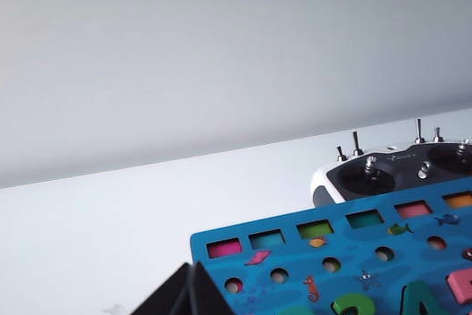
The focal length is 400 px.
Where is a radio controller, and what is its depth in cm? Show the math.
Pixel: (404, 170)
Endpoints: (315, 173), (469, 142)
Apparent span = √((469 − 315)² + (173 − 142)²) = 157 px
Physical span ≈ 15.5 cm
Depth = focal length × physical span / apparent span = 400 × 15.5 / 157 = 39.5 cm
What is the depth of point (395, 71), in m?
0.579
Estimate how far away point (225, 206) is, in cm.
46.1
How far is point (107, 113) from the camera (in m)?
0.529
